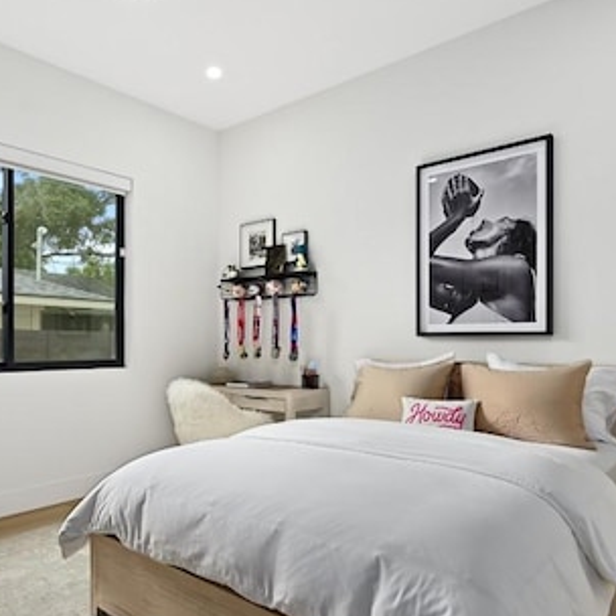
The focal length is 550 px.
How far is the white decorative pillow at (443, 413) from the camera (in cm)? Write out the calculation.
Edges: (401, 412), (476, 415)
Actual size ≈ 33.9 cm
Size in pixels = √((476 − 401)² + (415 − 412)²) = 75 px
Distance = focal length × actual size ÷ size in pixels = 550 × 33.9 ÷ 75 = 248.6 cm
